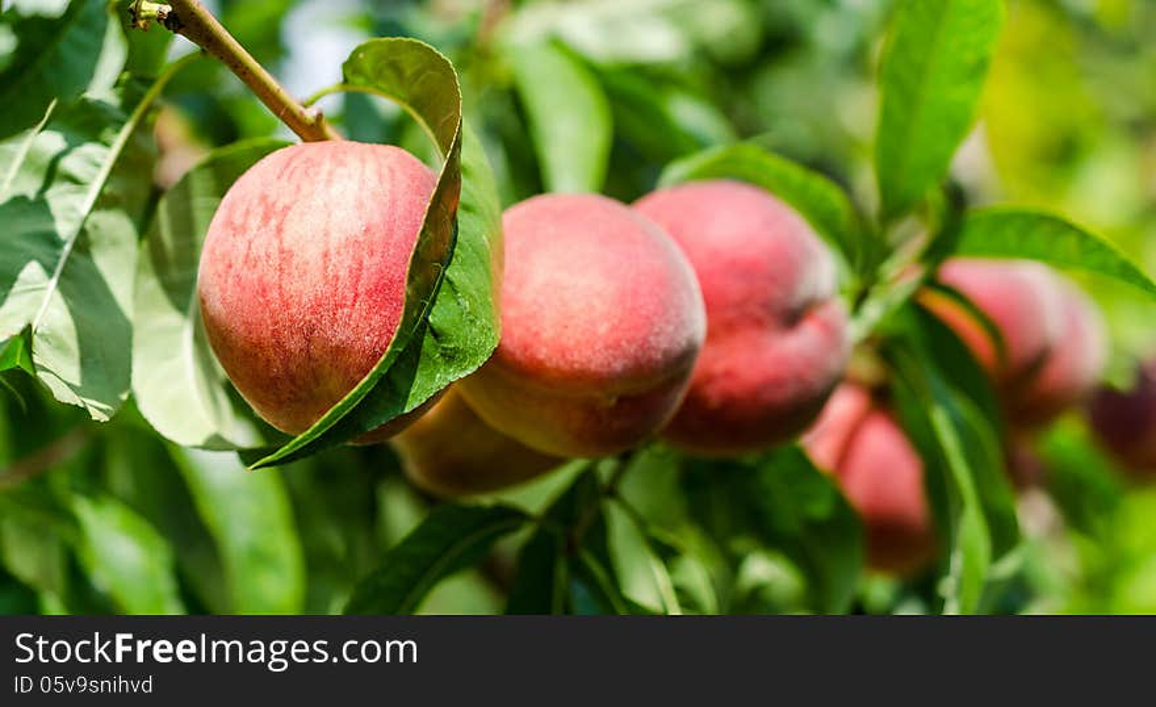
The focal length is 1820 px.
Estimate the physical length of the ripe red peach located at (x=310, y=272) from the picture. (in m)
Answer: 0.067
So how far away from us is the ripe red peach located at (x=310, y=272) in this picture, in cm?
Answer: 41.6
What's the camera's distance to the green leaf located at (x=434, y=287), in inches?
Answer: 16.1
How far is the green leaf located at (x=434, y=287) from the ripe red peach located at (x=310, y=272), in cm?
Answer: 3.0
